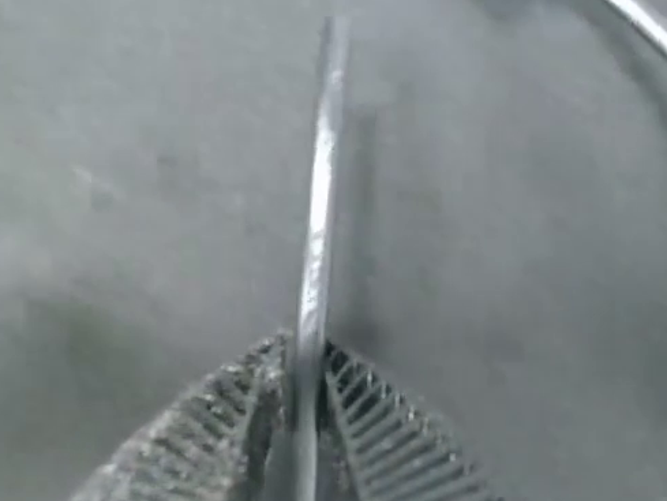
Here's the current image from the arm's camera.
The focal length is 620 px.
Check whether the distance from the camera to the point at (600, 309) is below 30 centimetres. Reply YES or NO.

YES

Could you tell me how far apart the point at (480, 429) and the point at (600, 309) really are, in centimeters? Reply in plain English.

~3.6 centimetres

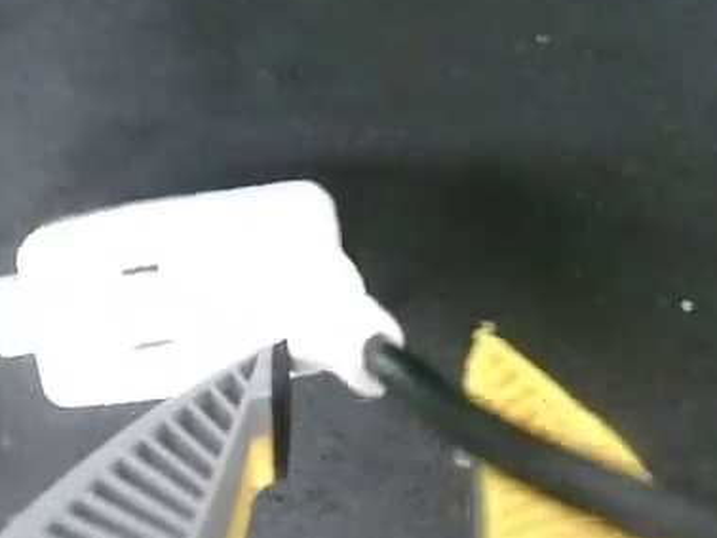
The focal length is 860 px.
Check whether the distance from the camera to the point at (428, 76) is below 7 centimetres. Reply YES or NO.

NO

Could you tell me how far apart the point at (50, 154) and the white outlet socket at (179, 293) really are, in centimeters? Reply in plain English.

~4.4 centimetres

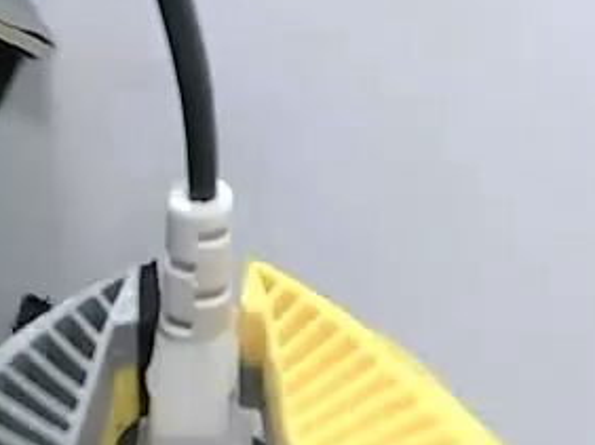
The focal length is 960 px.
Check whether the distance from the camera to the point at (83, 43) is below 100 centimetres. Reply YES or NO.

NO

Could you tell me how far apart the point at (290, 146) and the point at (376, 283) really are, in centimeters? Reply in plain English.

~26.2 centimetres

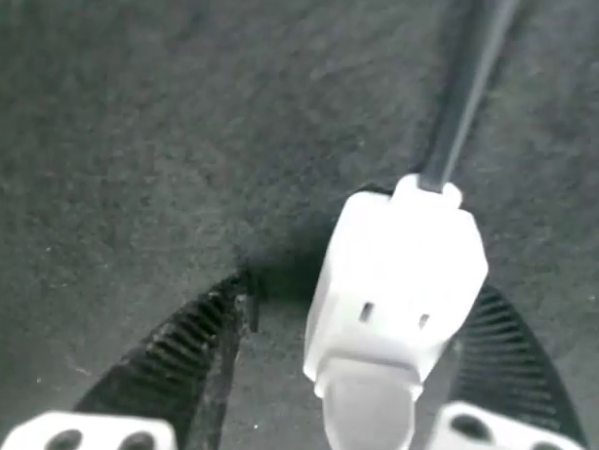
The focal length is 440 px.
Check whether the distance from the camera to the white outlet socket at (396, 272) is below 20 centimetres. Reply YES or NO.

YES

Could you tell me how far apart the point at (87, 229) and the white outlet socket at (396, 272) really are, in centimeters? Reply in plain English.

~7.6 centimetres

